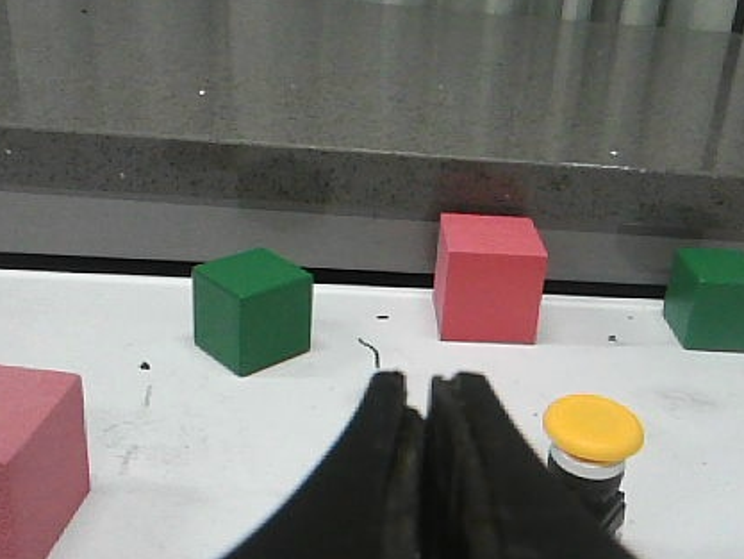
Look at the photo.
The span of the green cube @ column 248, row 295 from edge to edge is 6.5 cm.
